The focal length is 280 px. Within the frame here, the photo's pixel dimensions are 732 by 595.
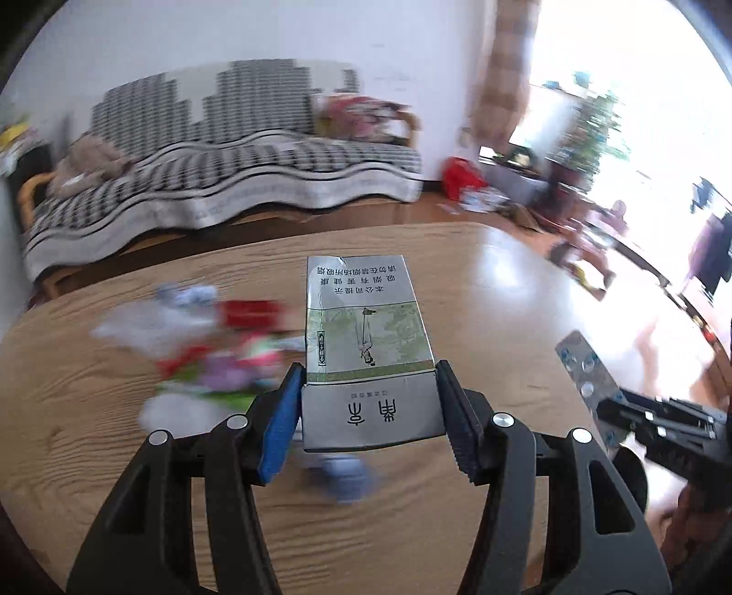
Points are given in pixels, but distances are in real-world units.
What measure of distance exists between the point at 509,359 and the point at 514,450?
0.29 m

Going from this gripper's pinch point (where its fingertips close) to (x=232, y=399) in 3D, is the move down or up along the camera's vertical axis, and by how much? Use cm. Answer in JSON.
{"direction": "down", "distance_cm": 4.4}

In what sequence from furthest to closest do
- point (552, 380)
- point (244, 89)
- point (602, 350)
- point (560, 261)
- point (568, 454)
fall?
1. point (560, 261)
2. point (244, 89)
3. point (602, 350)
4. point (552, 380)
5. point (568, 454)

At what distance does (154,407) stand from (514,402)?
345 millimetres

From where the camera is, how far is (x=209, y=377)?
191mm

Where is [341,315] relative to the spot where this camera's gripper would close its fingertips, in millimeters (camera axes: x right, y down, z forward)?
(-12, -26, 0)

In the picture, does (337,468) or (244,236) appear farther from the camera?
(244,236)

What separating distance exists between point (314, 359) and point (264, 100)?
1453 mm

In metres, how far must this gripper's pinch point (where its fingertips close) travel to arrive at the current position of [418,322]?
0.03

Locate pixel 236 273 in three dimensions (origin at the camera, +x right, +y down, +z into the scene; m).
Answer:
(-0.190, -0.034, 0.376)

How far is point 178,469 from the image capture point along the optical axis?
0.06 m

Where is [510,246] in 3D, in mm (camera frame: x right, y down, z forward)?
(321, -111, 563)

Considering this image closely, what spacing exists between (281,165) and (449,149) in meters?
1.75

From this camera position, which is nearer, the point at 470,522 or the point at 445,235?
the point at 470,522

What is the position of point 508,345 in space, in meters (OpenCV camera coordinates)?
(0.183, 0.064, 0.326)

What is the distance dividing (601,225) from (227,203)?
97.30 inches

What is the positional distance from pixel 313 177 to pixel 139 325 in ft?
2.70

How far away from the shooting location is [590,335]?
0.36 m

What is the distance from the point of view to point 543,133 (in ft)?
6.34

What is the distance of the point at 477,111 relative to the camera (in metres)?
1.87

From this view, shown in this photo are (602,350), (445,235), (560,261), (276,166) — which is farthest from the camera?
(560,261)

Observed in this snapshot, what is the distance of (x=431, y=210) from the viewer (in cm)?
188.8

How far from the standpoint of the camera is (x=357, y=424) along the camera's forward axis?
0.328 feet

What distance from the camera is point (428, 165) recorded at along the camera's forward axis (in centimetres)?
205.5

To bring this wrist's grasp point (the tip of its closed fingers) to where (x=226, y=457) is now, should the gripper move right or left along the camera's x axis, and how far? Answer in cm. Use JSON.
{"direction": "left", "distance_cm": 3.7}

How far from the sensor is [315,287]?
0.461 ft
